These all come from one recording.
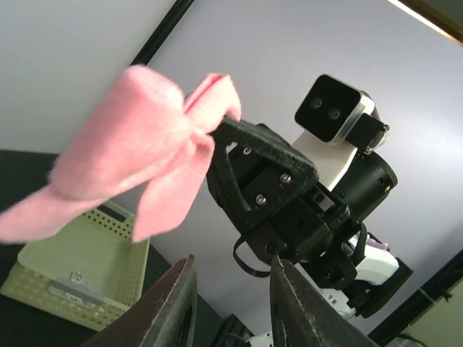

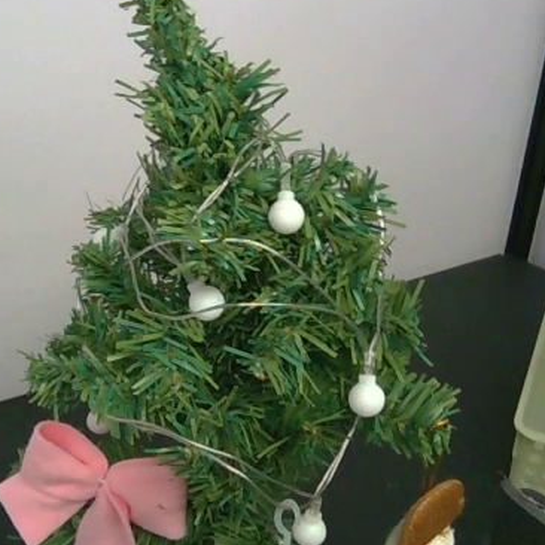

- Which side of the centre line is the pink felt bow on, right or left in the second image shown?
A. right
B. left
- B
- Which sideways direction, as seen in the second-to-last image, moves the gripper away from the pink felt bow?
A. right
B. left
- A
